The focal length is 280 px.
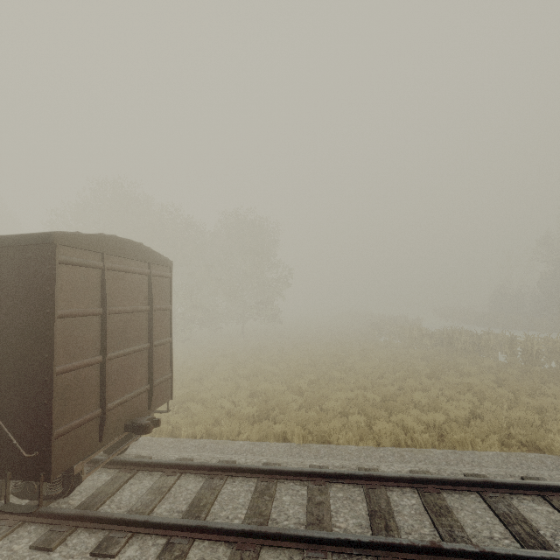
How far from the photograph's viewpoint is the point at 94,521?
15.2 ft

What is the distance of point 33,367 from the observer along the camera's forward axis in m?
4.21

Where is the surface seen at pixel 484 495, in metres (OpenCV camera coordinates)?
(3.66, 3.86, 5.02)

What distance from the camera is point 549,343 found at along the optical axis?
15375 millimetres

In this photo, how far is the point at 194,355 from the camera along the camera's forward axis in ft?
68.0

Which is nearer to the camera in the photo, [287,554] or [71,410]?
[287,554]

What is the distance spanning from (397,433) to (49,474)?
7.92 meters

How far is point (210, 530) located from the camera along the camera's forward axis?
434 cm

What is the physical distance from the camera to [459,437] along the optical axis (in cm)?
733

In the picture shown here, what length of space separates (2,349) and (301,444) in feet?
21.6

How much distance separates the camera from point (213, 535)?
4.32 m

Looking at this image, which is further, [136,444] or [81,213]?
[81,213]

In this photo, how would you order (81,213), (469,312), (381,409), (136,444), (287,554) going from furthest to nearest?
(469,312) > (81,213) > (381,409) > (136,444) > (287,554)

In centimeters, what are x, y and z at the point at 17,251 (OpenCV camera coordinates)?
(-410, -45, 438)

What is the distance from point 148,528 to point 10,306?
413 cm

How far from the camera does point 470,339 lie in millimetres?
20828

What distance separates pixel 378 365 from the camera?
15461 mm

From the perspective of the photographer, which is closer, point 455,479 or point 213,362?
point 455,479

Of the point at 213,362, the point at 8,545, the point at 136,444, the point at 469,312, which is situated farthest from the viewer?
the point at 469,312
